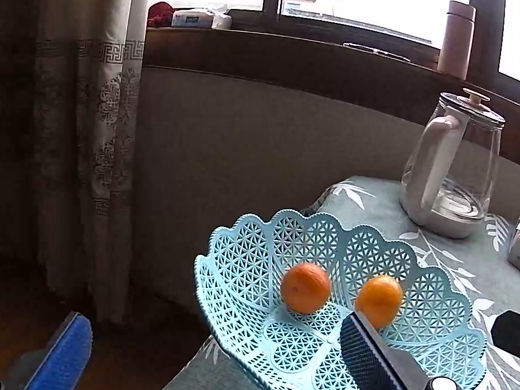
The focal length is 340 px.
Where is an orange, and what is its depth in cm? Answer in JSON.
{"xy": [304, 282], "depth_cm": 25.1}
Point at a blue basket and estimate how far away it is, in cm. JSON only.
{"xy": [289, 350], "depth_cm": 22.8}
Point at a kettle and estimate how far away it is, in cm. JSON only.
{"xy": [450, 169], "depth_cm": 40.0}
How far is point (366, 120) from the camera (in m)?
0.633
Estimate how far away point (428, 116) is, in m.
0.557
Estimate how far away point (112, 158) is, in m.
0.858
